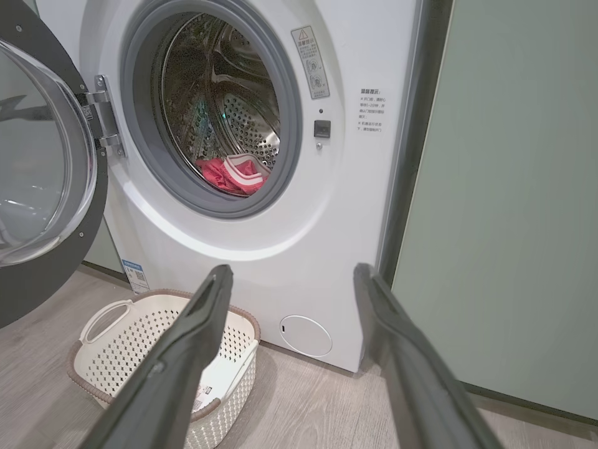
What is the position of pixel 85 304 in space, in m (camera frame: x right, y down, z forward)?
(-0.621, 0.230, 0.844)

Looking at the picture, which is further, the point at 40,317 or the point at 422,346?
the point at 40,317

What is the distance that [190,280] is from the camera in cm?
68.6

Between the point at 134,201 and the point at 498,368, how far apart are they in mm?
765

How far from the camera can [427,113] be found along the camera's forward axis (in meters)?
0.388

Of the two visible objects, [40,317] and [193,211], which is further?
[40,317]

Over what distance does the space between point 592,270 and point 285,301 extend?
0.469 meters

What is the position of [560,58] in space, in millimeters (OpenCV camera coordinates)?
(267, -169, 317)

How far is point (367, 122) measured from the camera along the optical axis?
399 millimetres

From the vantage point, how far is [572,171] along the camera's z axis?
1.157 ft

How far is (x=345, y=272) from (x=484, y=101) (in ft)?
0.986

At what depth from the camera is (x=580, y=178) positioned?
13.86 inches

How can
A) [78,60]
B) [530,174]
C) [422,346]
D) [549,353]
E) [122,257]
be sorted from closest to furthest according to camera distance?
[422,346], [530,174], [549,353], [78,60], [122,257]

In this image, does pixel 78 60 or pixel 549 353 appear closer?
pixel 549 353

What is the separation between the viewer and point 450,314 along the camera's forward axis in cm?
48.9

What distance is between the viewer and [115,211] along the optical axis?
2.244ft

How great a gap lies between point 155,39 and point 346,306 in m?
0.550

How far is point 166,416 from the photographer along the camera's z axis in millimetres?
57

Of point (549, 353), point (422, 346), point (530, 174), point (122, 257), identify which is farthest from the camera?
point (122, 257)

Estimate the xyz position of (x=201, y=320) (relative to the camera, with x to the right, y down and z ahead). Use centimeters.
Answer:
(-2.7, 2.6, 8.1)

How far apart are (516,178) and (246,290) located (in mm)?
490

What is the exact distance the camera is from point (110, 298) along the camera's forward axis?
86.9 centimetres

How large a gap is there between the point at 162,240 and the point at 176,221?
0.202 feet
